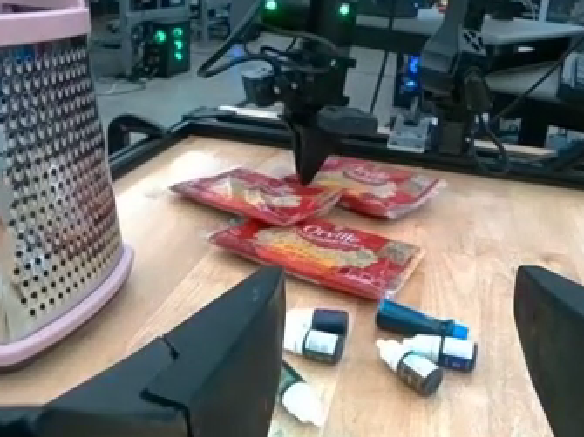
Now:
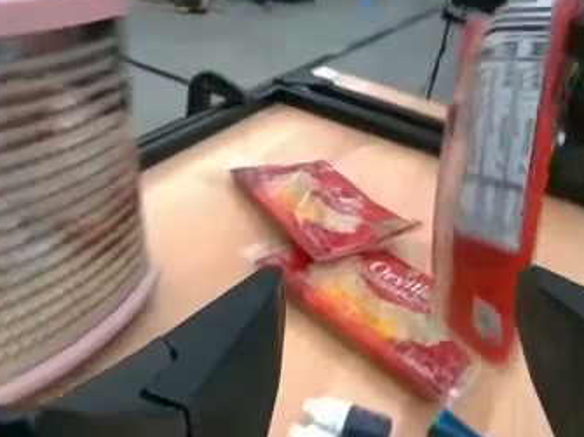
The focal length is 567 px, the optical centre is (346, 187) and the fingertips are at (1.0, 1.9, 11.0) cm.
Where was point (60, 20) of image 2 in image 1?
[54, 33]
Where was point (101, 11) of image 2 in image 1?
[78, 28]
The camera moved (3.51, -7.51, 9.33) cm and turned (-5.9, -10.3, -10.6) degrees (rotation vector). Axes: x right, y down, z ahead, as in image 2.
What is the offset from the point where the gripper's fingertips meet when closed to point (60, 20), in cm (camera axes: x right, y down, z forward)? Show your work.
Match in image 1: (54, 33)
Lens distortion: small
Without the rotation = (54, 33) rotated by (5.9, 10.3, 10.6) degrees = (201, -60)
Shift in x = 201 − 60 = 141 px
Pixels from centre = 201 − 346 = -145 px
Depth = (focal length × move right − pixels from centre × move ahead) / shift = (567 × 3.51 − (-145) × 9.33) / 141 = (1990.17 − (-1352.85)) / 141 = 3343.02 / 141 = 23.7 cm
Right of the camera ≈ -12.1 cm
Down from the camera ≈ -7.1 cm
From the fingertips = (right, down, depth) − fingertips = (-12.1, -7.1, 23.7) − (1.0, 1.9, 11.0) = (-13.1, -9.0, 12.7) cm
Would the fingertips close on that exact spot? no
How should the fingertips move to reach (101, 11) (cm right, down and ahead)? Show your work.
Match in image 1: (78, 28)
Lens distortion: small
Without the rotation = (78, 28) rotated by (5.9, 10.3, 10.6) degrees = (223, -62)
Shift in x = 223 − 101 = 122 px
Pixels from centre = 223 − 346 = -123 px
Depth = (focal length × move right − pixels from centre × move ahead) / shift = (567 × 3.51 − (-123) × 9.33) / 122 = (1990.17 − (-1147.59)) / 122 = 3137.76 / 122 = 25.7 cm
Right of the camera ≈ -11.2 cm
Down from the camera ≈ -8.1 cm
From the fingertips = (right, down, depth) − fingertips = (-11.2, -8.1, 25.7) − (1.0, 1.9, 11.0) = (-12.2, -10.0, 14.7) cm
Would the fingertips close on that exact spot? no
